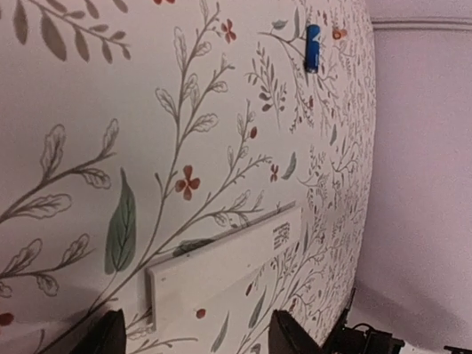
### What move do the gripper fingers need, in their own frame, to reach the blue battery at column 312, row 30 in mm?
93 mm right / 99 mm up / 182 mm forward

